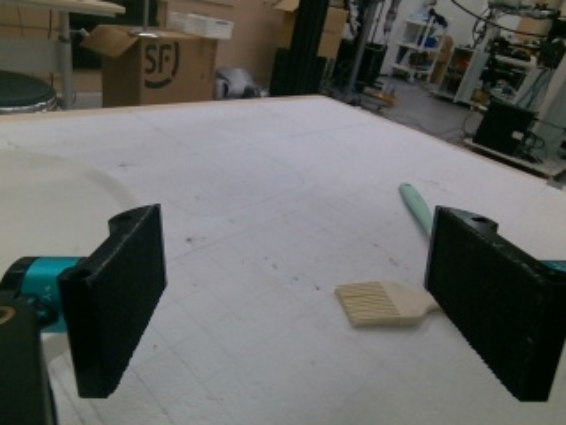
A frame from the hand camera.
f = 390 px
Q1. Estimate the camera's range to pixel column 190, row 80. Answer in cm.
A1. 192.3 cm

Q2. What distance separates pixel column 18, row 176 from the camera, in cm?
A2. 25.2 cm

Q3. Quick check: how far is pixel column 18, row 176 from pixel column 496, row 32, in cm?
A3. 543.2 cm

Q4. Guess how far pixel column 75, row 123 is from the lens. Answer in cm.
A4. 37.8 cm

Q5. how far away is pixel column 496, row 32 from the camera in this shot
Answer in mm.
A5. 4543 mm

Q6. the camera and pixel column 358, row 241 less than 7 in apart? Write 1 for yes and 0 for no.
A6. 0

